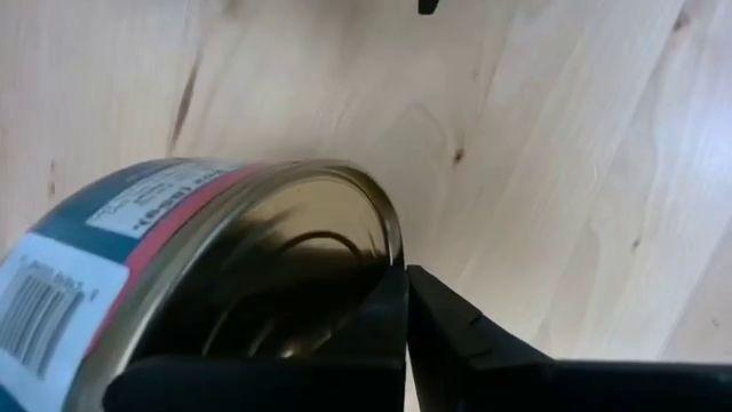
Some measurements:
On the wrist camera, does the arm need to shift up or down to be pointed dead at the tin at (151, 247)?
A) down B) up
B
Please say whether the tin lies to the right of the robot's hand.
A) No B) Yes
A
